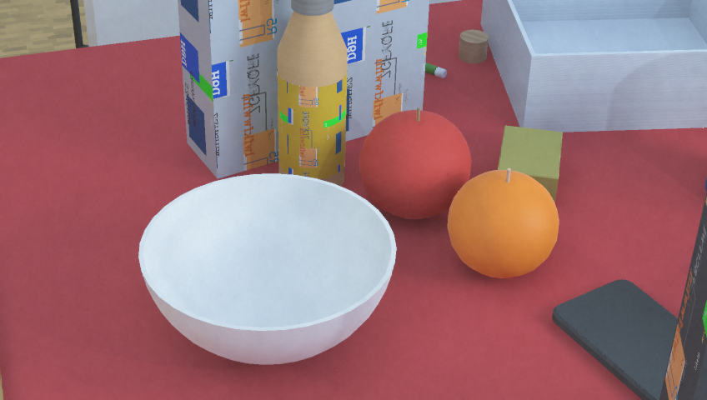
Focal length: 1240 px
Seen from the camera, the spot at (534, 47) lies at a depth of one hundred twelve centimetres.
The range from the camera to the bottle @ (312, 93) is eighty-eight centimetres.
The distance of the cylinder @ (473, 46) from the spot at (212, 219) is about thirty-six centimetres.
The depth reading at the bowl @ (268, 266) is eighty-five centimetres.
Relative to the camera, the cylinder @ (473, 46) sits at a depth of one hundred nine centimetres.
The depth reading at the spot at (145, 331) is eighty centimetres.
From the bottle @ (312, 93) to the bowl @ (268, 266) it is thirteen centimetres.
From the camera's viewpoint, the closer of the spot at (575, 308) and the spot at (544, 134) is the spot at (575, 308).
